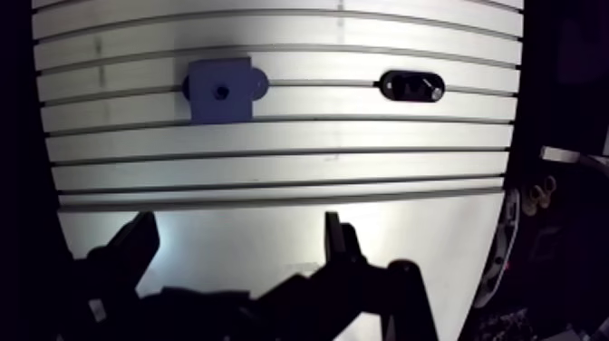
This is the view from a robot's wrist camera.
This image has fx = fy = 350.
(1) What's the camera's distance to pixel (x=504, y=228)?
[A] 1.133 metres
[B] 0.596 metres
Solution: [B]
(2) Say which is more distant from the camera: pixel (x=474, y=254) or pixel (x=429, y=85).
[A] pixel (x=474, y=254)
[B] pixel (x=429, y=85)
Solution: [A]
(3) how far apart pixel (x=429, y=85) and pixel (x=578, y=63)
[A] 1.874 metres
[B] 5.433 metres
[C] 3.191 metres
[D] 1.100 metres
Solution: [D]
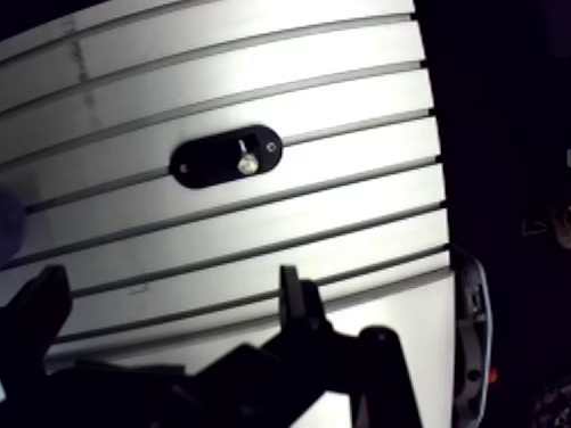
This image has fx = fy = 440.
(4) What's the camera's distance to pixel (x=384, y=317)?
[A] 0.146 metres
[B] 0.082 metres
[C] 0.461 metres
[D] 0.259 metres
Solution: [C]
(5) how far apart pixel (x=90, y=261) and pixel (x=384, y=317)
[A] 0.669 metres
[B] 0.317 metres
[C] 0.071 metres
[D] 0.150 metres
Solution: [B]
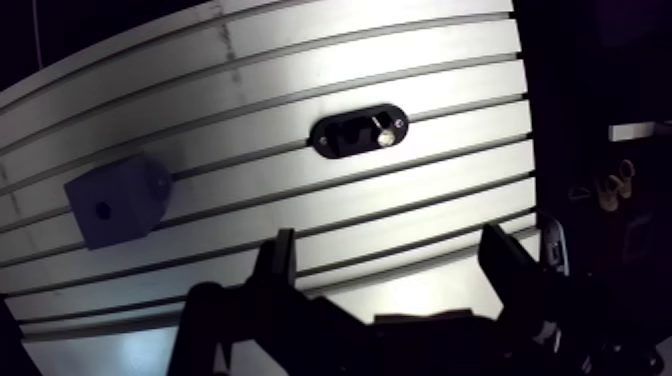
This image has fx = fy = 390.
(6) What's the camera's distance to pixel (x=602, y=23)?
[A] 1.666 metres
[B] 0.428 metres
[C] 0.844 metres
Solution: [C]
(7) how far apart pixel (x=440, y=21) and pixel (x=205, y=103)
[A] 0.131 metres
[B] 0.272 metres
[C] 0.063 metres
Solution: [B]
